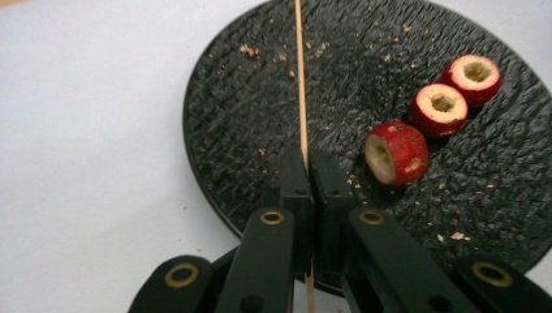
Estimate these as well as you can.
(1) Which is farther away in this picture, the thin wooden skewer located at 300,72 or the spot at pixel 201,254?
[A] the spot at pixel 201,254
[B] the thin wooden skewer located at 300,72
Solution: [B] the thin wooden skewer located at 300,72
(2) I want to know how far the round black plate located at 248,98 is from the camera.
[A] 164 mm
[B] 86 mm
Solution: [A] 164 mm
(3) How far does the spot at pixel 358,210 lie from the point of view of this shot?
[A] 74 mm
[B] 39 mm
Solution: [A] 74 mm
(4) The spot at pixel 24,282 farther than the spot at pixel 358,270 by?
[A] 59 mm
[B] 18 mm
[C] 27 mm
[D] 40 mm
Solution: [A] 59 mm
